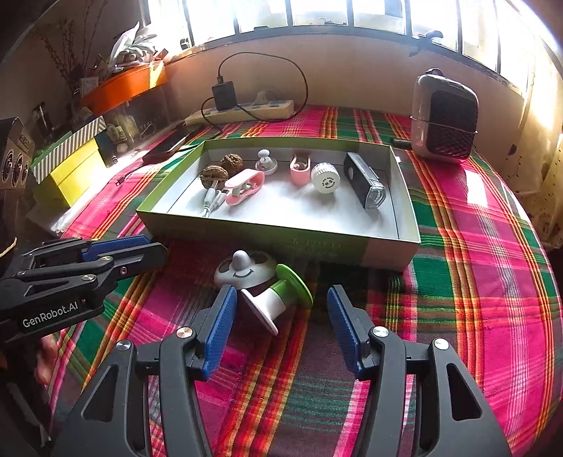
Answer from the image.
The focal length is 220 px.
Which has more distance from the camera: pixel x=379, y=136 or pixel x=340, y=91?
1) pixel x=379, y=136
2) pixel x=340, y=91

2)

Let me know the depth of pixel x=293, y=134.
1) 158 millimetres
2) 334 millimetres
3) 75 millimetres

2)

Camera-to-pixel x=127, y=130 range?
1) 416 millimetres
2) 244 millimetres
3) 1210 millimetres
4) 710 millimetres

1)

